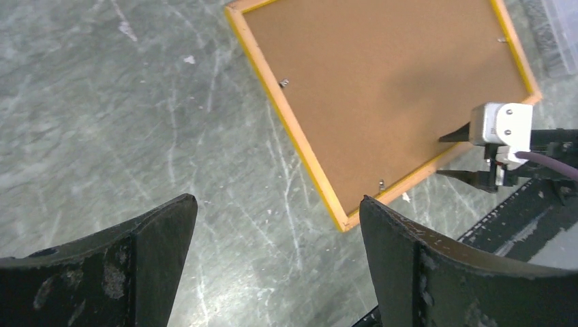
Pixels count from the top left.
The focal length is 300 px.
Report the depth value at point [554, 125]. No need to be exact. 0.54 m
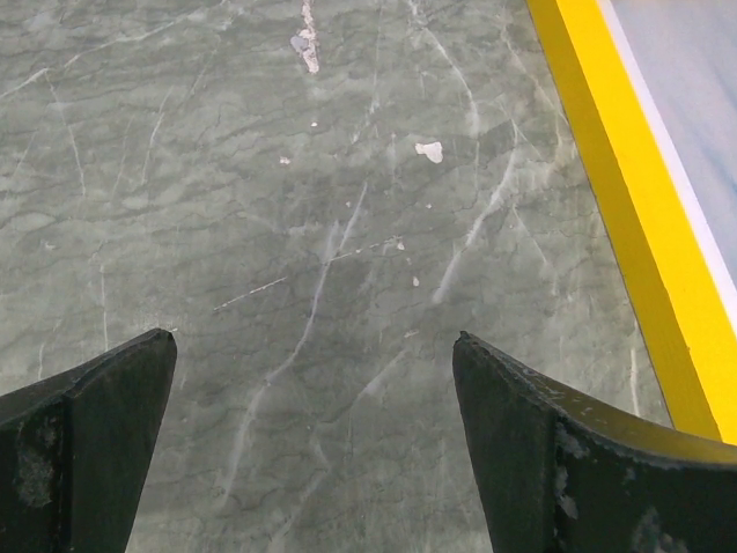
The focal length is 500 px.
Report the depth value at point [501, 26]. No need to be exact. 0.25 m
